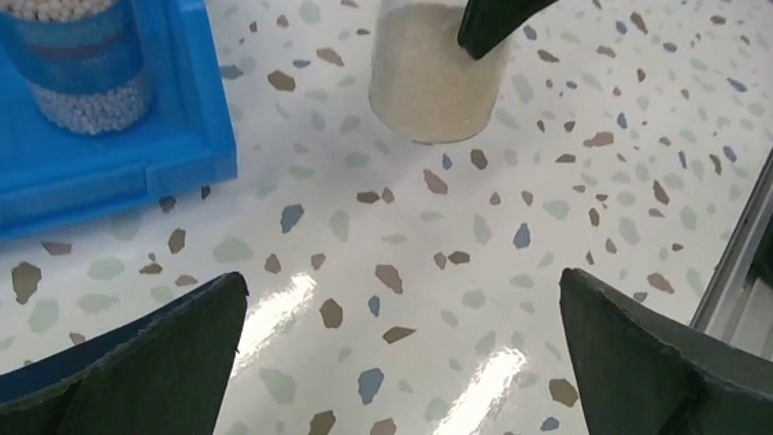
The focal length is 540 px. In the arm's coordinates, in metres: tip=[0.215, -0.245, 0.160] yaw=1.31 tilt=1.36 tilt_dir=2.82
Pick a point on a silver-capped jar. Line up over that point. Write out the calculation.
Silver-capped jar: at (60, 13)
Where the gripper would land: (337, 378)
Gap right in the image: about -0.134 m
Gap up in the image: about 0.119 m
Image right, in the arm's axes = (cos(yaw), sin(yaw)) = (cos(1.31), sin(1.31)) = (0.258, 0.966)
Image up, in the arm's axes = (-sin(yaw), cos(yaw)) = (-0.966, 0.258)
Move = gap right * image right + gap up * image up = -0.134 * (0.258, 0.966) + 0.119 * (-0.966, 0.258) = (-0.150, -0.099) m
Target = tip + move = (0.215, -0.245) + (-0.150, -0.099) = (0.065, -0.344) m
Distance to move = sqrt((-0.150)^2 + (-0.099)^2) = 0.180 m
Already lined up (within 0.02 m)? 0.180 >= 0.02, so no
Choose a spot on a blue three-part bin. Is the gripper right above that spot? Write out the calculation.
Blue three-part bin: at (51, 177)
Where the gripper would land: (337, 378)
Gap right in the image: about -0.134 m
Gap up in the image: about 0.066 m
Image right, in the arm's axes = (cos(yaw), sin(yaw)) = (cos(1.31), sin(1.31)) = (0.258, 0.966)
Image up, in the arm's axes = (-sin(yaw), cos(yaw)) = (-0.966, 0.258)
Move = gap right * image right + gap up * image up = -0.134 * (0.258, 0.966) + 0.066 * (-0.966, 0.258) = (-0.098, -0.112) m
Target = tip + move = (0.215, -0.245) + (-0.098, -0.112) = (0.117, -0.357) m
Distance to move = sqrt((-0.098)^2 + (-0.112)^2) = 0.149 m
Lined up (within 0.02 m)? 0.149 >= 0.02, so no
